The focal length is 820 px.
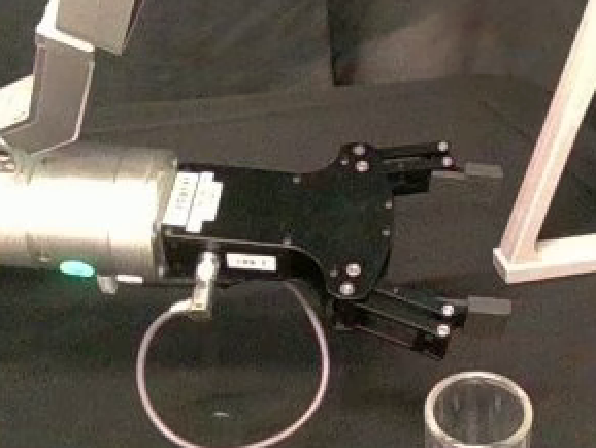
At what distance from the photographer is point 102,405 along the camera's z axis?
42.0 cm

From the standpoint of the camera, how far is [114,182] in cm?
34.3

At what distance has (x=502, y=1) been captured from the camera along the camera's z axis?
773 mm

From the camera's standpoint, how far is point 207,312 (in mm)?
332

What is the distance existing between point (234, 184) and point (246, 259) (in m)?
0.035

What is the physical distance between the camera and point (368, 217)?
353 mm

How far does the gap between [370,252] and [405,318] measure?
0.031 m

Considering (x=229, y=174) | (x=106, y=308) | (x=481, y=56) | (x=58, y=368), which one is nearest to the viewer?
(x=229, y=174)

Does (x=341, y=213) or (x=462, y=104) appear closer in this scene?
(x=341, y=213)

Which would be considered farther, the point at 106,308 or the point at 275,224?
the point at 106,308

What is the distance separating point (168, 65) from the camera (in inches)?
29.55

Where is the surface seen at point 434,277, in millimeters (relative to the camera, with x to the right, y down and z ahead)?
(86, 34, 503)

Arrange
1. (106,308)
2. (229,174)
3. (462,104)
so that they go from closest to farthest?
(229,174) → (106,308) → (462,104)

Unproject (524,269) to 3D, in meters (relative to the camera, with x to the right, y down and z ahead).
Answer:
(0.141, 0.028, 0.490)

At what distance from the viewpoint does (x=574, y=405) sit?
0.407m

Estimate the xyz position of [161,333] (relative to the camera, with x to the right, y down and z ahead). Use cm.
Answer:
(-7.4, 6.1, 46.6)

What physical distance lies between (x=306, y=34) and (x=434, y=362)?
1.327ft

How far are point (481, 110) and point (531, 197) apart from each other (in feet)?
0.868

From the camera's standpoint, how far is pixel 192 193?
357 millimetres

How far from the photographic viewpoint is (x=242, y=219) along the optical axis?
349 millimetres

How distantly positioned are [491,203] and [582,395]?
0.636ft

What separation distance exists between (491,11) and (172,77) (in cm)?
31.1

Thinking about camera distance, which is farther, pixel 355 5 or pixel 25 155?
pixel 355 5
